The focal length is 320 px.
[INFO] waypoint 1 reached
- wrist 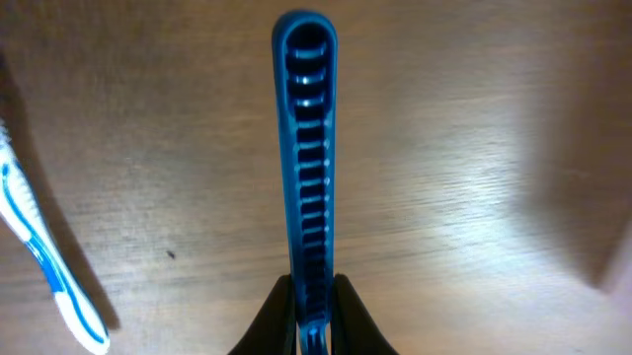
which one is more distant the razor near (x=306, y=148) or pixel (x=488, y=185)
pixel (x=488, y=185)
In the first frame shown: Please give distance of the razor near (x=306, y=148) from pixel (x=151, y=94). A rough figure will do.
8 centimetres
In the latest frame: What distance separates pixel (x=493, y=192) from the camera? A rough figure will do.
15 centimetres
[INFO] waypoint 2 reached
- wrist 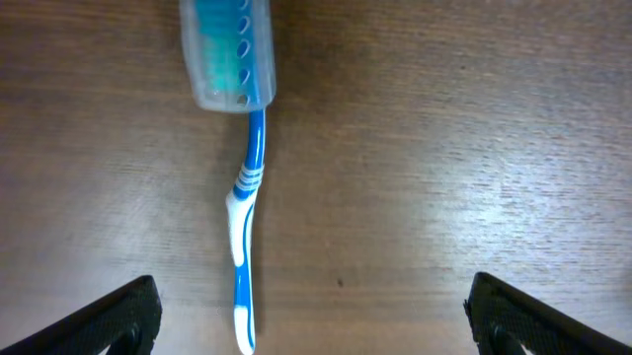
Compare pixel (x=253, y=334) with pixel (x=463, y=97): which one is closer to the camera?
pixel (x=463, y=97)
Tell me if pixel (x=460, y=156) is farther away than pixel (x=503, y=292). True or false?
true
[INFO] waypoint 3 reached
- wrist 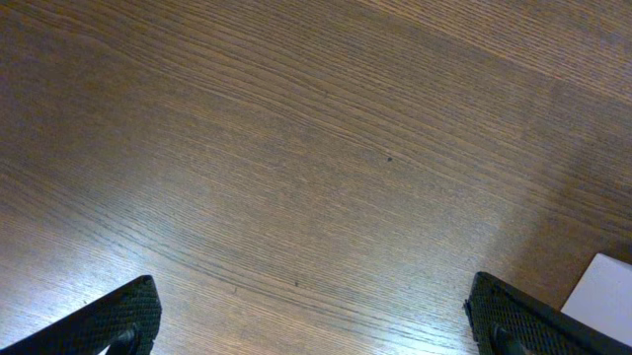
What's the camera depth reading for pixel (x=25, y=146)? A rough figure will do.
28 centimetres
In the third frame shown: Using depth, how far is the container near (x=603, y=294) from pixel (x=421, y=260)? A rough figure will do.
14 centimetres
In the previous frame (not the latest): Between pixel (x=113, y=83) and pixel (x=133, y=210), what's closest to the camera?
pixel (x=113, y=83)
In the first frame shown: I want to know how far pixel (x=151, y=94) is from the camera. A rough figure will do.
12 centimetres
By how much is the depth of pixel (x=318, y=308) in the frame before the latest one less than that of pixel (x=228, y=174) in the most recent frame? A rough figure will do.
10 centimetres
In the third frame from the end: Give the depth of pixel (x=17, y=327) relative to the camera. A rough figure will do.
17 centimetres
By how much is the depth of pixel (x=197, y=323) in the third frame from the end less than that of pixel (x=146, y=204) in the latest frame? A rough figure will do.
11 centimetres
